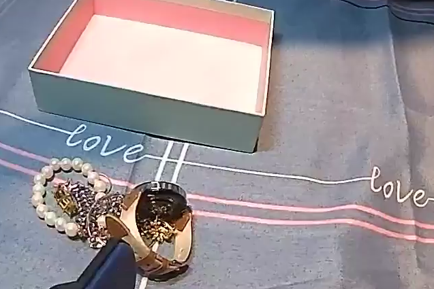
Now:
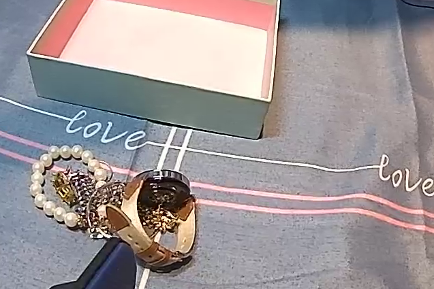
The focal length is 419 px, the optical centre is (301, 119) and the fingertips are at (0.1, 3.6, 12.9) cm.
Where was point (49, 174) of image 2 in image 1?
[50, 186]
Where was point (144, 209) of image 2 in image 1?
[142, 219]
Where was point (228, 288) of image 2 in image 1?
out of view
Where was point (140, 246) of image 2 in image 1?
[139, 255]
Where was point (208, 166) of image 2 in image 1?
[204, 179]
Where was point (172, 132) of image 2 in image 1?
[169, 146]
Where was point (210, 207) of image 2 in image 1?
[206, 218]
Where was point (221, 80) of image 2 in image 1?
[217, 95]
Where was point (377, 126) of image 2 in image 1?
[369, 140]
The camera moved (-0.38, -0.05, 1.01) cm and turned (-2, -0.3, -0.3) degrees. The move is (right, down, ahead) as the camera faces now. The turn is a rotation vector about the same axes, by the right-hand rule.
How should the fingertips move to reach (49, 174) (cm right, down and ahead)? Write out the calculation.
Same point in image 1: (50, 186)
Lens distortion: too large to triangulate
Depth ~ 26.9 cm
Right of the camera ~ -18.7 cm
Down from the camera ~ 4.1 cm
From the fingertips = (right, down, depth) - fingertips = (-18.7, 4.1, 26.9) - (0.1, 3.6, 12.9) = (-18.8, 0.5, 14.0) cm
Would closing now pinch that exact spot? no
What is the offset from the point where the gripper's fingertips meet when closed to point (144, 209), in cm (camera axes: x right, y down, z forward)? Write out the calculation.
Same point in image 1: (142, 219)
Lens distortion: too large to triangulate
Depth ~ 27.2 cm
Right of the camera ~ -10.9 cm
Down from the camera ~ 6.3 cm
From the fingertips = (right, down, depth) - fingertips = (-10.9, 6.3, 27.2) - (0.1, 3.6, 12.9) = (-11.0, 2.7, 14.3) cm
Would closing now pinch that exact spot? no
